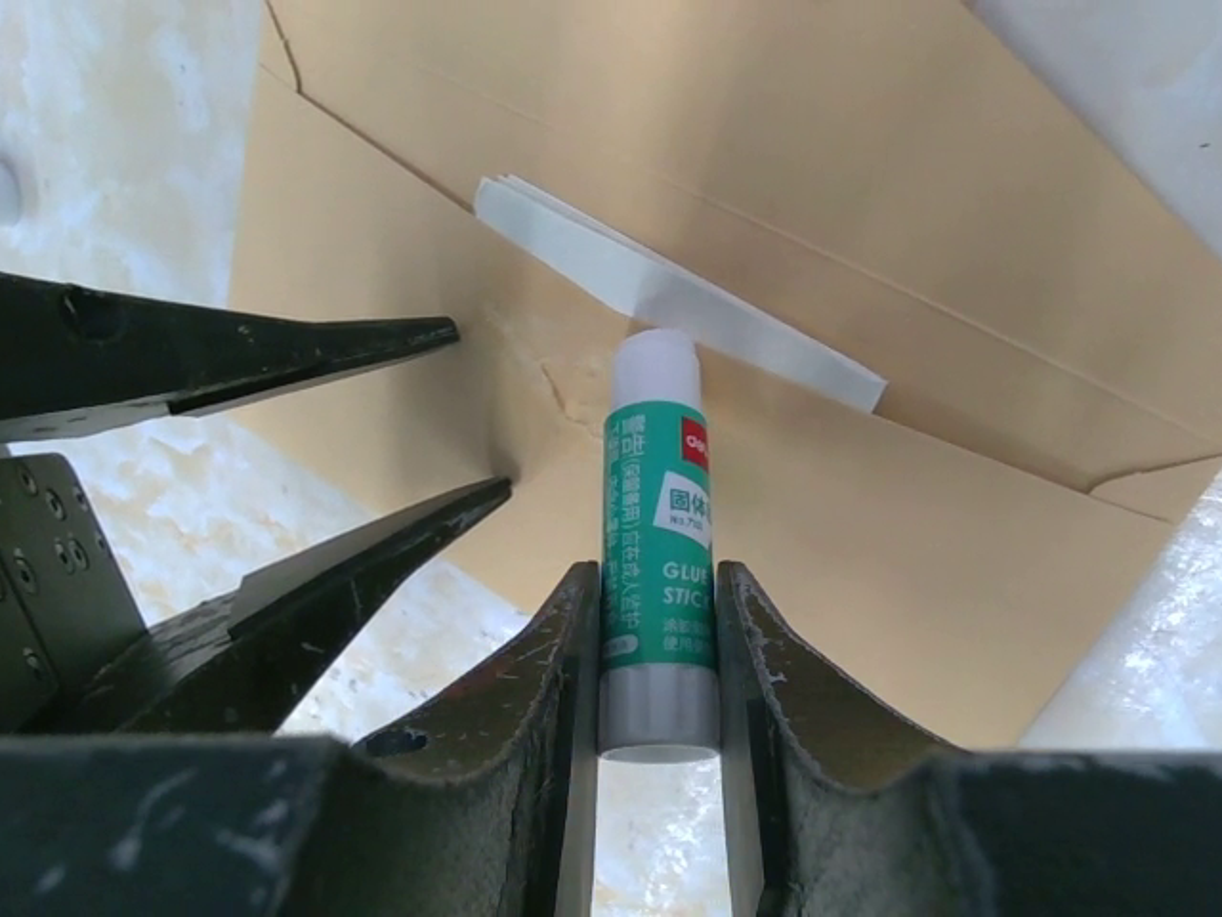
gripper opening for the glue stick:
1.8 centimeters
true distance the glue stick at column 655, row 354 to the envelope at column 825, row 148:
4.8 centimeters
